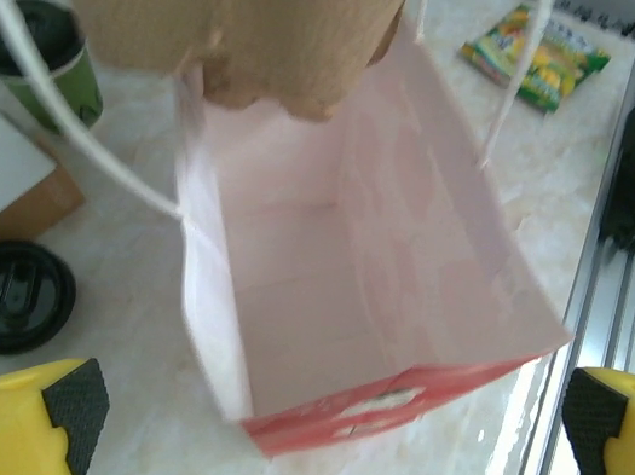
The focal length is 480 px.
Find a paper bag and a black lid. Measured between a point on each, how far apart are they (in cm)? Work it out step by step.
Paper bag: at (362, 289), depth ≈ 43.0 cm
Black lid: at (13, 289), depth ≈ 38.5 cm
Difference across the image ≈ 28.8 cm
Depth difference = 43.0 − 38.5 = 4.5 cm
Distance = √(difference across the image² + depth difference²) = √(28.8² + 4.5²) = 29.1 cm
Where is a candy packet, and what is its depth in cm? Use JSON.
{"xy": [566, 58], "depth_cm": 57.3}
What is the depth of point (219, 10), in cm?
9.8
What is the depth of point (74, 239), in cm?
43.6
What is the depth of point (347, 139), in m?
0.39
